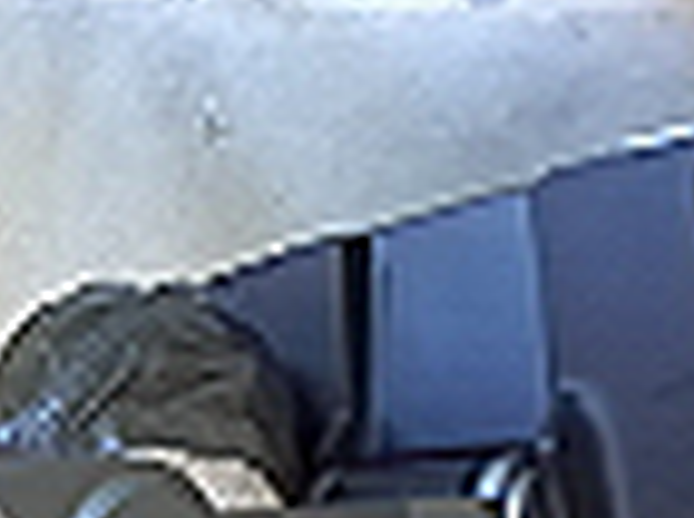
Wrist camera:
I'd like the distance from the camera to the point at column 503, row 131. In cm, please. 106.3
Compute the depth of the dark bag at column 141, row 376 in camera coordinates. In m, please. 0.568
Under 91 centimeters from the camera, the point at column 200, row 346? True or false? True
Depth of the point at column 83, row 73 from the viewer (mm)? 1559
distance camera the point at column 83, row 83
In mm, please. 1555
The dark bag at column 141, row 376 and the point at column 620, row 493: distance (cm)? 33.9
